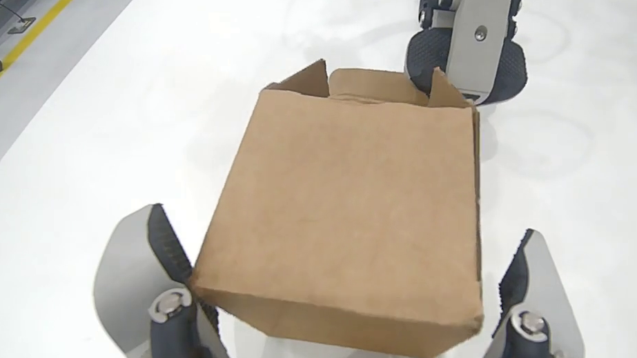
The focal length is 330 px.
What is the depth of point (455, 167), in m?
0.112
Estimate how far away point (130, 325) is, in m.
0.078
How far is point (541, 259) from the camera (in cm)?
10.2
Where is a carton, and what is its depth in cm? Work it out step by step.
Position in the image: (341, 233)
Edge pixels: (224, 185), (478, 222)
Size in the image = √((478 − 224)² + (222 − 185)²) = 257 px
Physical size ≈ 8.3 cm
Distance from the camera = focal length × physical size / size in the image = 330 × 8.3 / 257 = 10.7 cm
